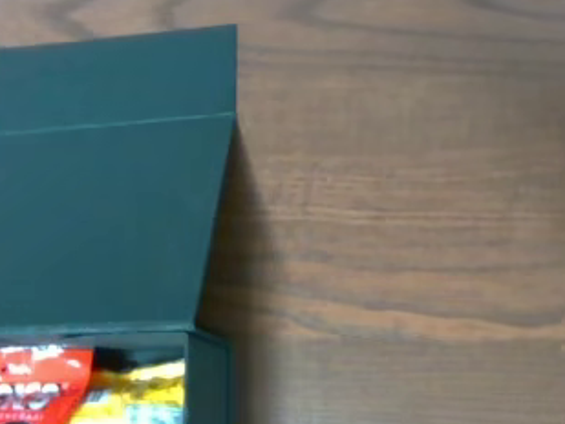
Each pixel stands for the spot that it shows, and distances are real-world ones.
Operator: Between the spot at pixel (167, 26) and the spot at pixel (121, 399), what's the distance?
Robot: about 285 millimetres
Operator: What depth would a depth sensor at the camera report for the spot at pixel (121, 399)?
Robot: about 356 millimetres
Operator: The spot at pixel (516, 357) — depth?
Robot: about 356 millimetres
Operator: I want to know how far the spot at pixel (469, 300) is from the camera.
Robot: about 372 millimetres
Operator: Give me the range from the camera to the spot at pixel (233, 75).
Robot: about 453 millimetres
